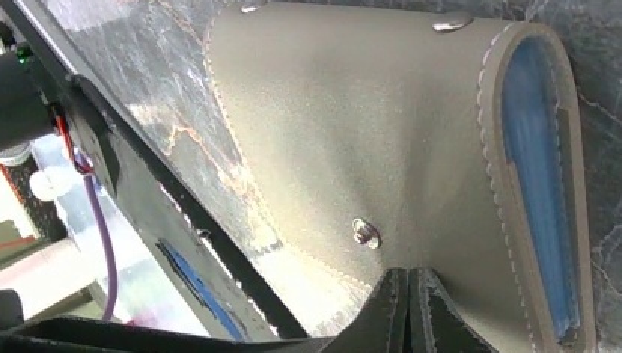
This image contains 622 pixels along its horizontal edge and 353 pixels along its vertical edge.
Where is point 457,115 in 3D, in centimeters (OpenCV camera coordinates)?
(2.3, -1.0, 10.2)

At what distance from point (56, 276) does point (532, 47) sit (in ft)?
3.37

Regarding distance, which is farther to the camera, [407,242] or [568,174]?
[407,242]

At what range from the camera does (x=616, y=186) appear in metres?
0.10

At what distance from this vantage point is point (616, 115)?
9.8 centimetres

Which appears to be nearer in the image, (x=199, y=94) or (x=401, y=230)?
(x=401, y=230)

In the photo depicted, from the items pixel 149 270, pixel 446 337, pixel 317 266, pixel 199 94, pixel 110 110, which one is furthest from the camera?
pixel 149 270

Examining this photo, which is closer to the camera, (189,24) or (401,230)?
(401,230)

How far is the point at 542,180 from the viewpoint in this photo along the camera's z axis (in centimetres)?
10.5

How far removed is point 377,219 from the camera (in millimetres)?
145

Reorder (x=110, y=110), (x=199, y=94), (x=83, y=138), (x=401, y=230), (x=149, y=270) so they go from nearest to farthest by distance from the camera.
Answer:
(x=401, y=230) → (x=199, y=94) → (x=110, y=110) → (x=83, y=138) → (x=149, y=270)

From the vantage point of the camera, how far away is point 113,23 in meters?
0.33

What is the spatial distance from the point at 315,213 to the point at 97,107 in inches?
12.08

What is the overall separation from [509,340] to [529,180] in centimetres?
3.6

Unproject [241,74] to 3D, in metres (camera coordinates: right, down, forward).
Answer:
(-0.016, -0.025, 0.164)

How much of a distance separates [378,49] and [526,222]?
1.60 inches

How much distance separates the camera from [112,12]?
0.32 m

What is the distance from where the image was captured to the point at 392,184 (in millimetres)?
130

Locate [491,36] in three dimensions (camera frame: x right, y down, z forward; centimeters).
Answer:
(2.7, -2.1, 9.6)

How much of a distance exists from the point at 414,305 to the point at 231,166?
0.17 metres

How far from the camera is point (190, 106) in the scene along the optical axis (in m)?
0.28

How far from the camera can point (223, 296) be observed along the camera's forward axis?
1.238ft

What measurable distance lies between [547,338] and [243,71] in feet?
0.31
